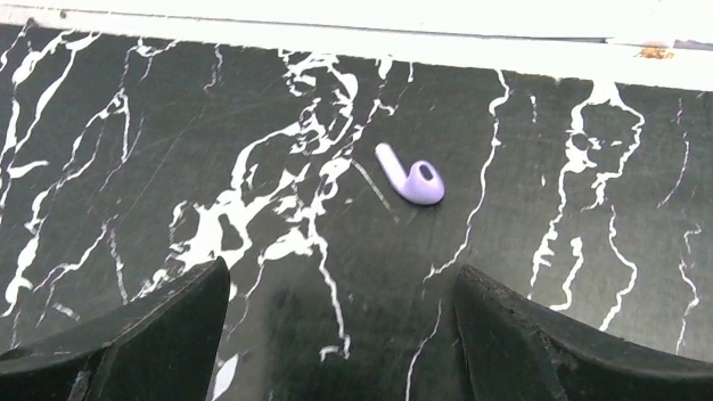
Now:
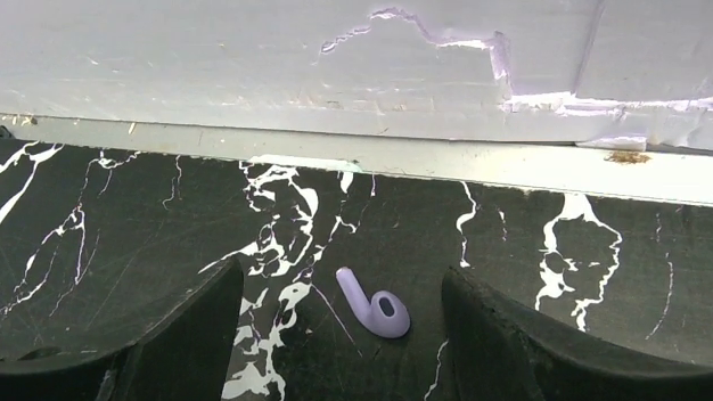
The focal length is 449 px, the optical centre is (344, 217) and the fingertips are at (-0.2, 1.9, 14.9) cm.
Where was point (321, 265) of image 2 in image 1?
[360, 143]
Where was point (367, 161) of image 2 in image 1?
[404, 51]
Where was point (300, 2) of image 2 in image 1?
out of view
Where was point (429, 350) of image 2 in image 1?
[460, 216]
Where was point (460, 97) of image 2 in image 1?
out of view
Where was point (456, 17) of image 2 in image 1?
out of view
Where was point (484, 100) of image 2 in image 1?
out of view
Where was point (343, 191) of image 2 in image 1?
[381, 78]
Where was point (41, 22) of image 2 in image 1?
out of view
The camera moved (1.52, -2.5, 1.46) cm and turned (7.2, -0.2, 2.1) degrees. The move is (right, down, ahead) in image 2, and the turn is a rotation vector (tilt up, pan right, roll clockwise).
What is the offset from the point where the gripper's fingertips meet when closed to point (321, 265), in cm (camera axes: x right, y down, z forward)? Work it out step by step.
In image 1: (360, 143)
Lens distortion: small
Corrected for the turn = (360, 143) rotated by (-7.2, 0.2, -2.1) degrees = (360, 200)
Shift in y = 200 − 265 = -65 px
Pixels from centre = 200 − 217 = -17 px
Depth = (focal length × move down − pixels from centre × move ahead) ÷ shift = (449 × (-2.5) − (-17) × 1.46) ÷ (-65) = (-1122.5 − (-24.82)) ÷ (-65) = -1097.68 ÷ (-65) = 16.9 cm
Right of the camera = (x − centre x) × depth ÷ focal length = (321 − 344) × 16.9 ÷ 449 = -0.9 cm
Down from the camera = (y − centre y) × depth ÷ focal length = (265 − 217) × 16.9 ÷ 449 = 1.8 cm
From the fingertips = (right, down, depth) − fingertips = (-0.9, 1.8, 16.9) − (-0.2, 1.9, 14.9) = (-0.7, -0.1, 2.0) cm
Between the fingers? maybe
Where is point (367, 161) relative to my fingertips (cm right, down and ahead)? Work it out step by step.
In image 1: (404, 51)
Lens distortion: small
Corrected for the turn = (404, 51) rotated by (-7.2, 0.2, -2.1) degrees = (398, 111)
Shift in y = 111 − 161 = -50 px
Pixels from centre = 111 − 217 = -106 px
Depth = (focal length × move down − pixels from centre × move ahead) ÷ shift = (449 × (-2.5) − (-106) × 1.46) ÷ (-50) = (-1122.5 − (-154.76)) ÷ (-50) = -967.74 ÷ (-50) = 19.4 cm
Right of the camera = (x − centre x) × depth ÷ focal length = (367 − 344) × 19.4 ÷ 449 = 1.0 cm
Down from the camera = (y − centre y) × depth ÷ focal length = (161 − 217) × 19.4 ÷ 449 = -2.4 cm
From the fingertips = (right, down, depth) − fingertips = (1.0, -2.4, 19.4) − (-0.2, 1.9, 14.9) = (1.2, -4.3, 4.5) cm
Between the fingers? no
